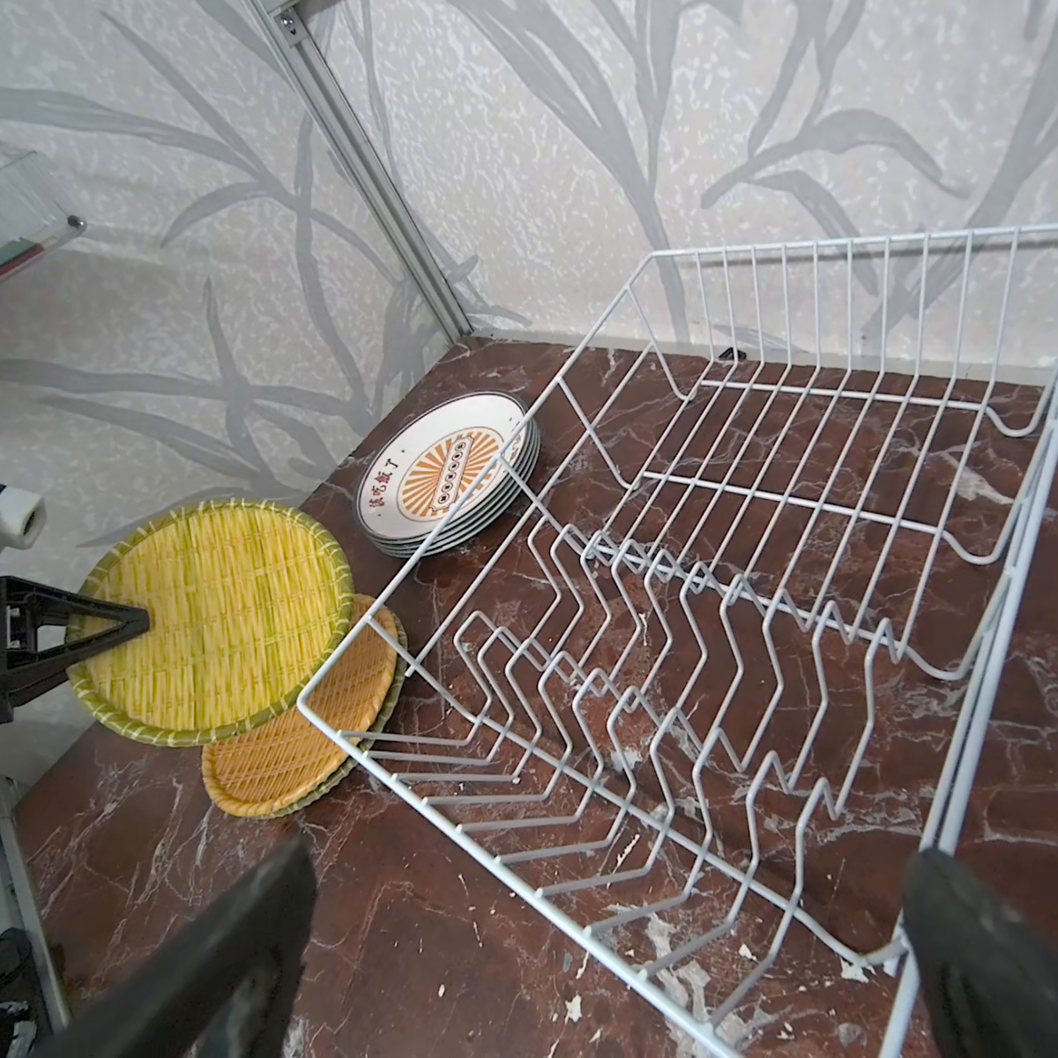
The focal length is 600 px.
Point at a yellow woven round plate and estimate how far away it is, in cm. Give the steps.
Pixel: (235, 570)
Opposite edges: (112, 549), (299, 690)
Apparent size = √((299 − 112)² + (690 − 549)²) = 234 px
True size ≈ 17.2 cm
Distance from the camera = focal length × true size ÷ apparent size = 600 × 17.2 ÷ 234 = 44.1 cm
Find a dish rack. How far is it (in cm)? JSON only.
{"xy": [711, 663], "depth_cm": 40.3}
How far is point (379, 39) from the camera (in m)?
0.615
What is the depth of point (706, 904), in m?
0.320
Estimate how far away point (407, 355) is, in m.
0.873
